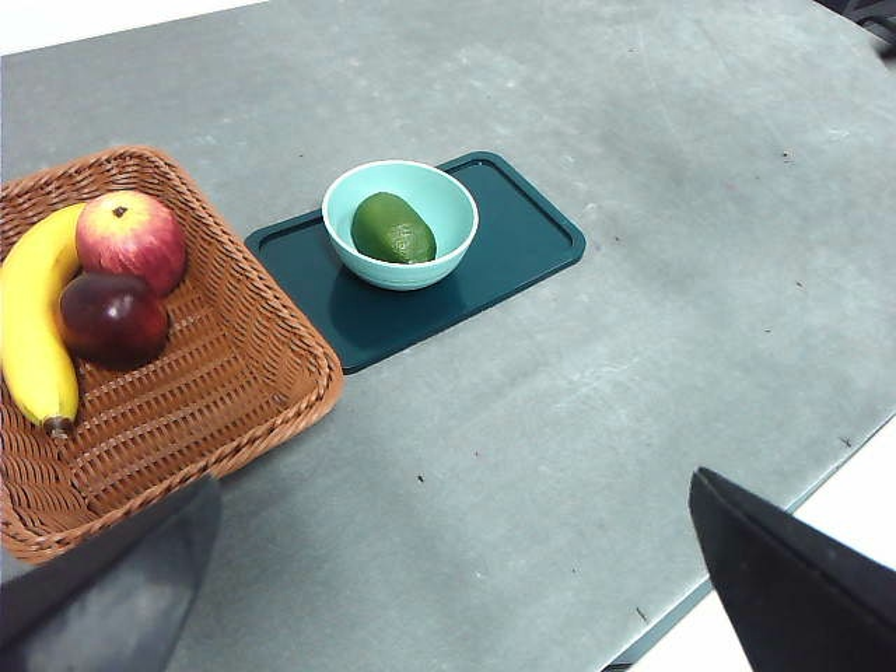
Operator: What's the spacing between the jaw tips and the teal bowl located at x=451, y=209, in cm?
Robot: 42.3 cm
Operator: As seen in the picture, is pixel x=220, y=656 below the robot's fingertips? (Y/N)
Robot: Y
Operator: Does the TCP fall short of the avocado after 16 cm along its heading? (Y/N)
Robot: Y
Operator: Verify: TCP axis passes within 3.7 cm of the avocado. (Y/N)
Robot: N
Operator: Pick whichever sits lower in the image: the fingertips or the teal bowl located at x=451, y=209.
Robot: the fingertips
